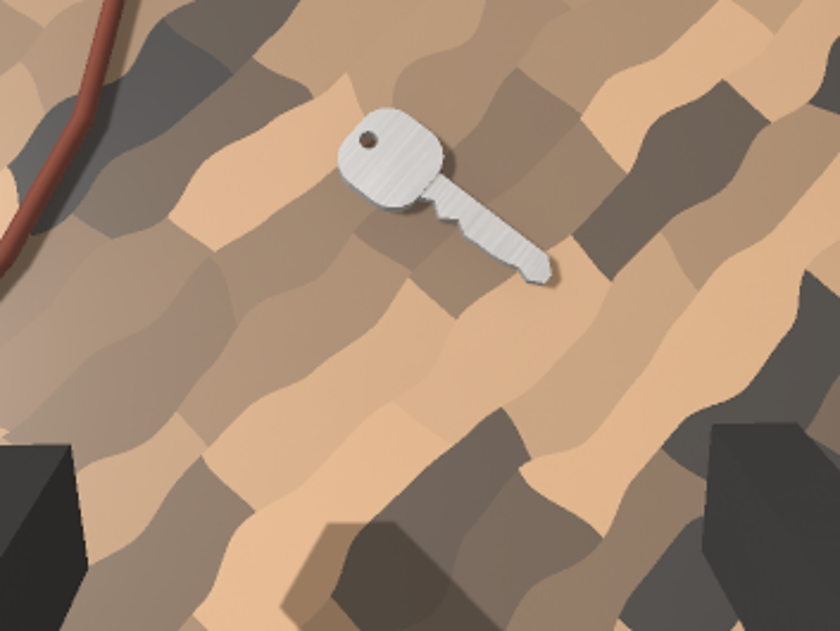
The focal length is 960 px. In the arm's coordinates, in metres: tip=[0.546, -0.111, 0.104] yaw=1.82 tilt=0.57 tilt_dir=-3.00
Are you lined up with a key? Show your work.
Key: at (420, 177)
Going straight down, the gripper lands at: (373, 499)
Offset right in the picture ≈ 0.011 m
Offset up in the picture ≈ 0.064 m
Picture right, in the arm's axes = (cos(yaw), sin(yaw)) = (cos(1.82), sin(1.82)) = (-0.247, 0.969)
Picture up, in the arm's axes = (-sin(yaw), cos(yaw)) = (-0.969, -0.247)
Move = offset right · picture right + offset up · picture up = 0.011 · (-0.247, 0.969) + 0.064 · (-0.969, -0.247) = (-0.065, -0.005) m
Goal = tip + move = (0.546, -0.111) + (-0.065, -0.005) = (0.481, -0.116) m
Distance to move = √((-0.065)² + (-0.005)²) = 0.065 m
Lined up (within 0.02 m)? 0.065 ≥ 0.02, so no
